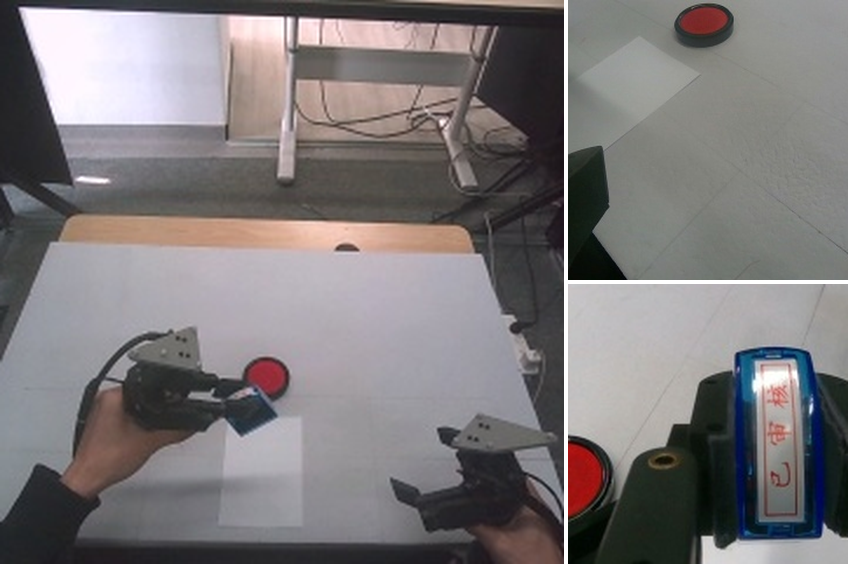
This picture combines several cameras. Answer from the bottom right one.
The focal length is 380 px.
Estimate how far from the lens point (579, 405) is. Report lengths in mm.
Maybe 298 mm.
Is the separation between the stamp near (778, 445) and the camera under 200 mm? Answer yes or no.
yes
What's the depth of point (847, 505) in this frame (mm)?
Close to 85 mm.
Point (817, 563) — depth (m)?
Close to 0.235 m.
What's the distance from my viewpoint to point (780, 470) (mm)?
The depth is 87 mm.
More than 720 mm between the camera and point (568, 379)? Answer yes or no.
no
